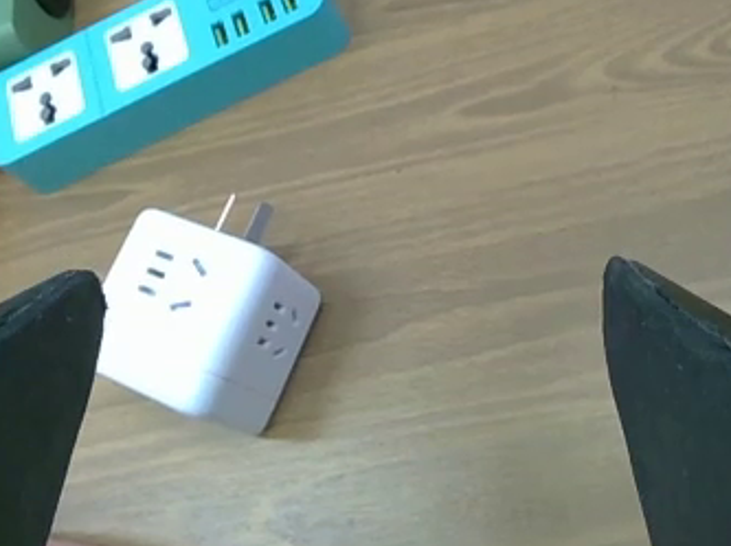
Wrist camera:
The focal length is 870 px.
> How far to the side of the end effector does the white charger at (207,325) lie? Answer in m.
left: 0.049 m
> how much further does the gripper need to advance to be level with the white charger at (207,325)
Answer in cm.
5.8 cm
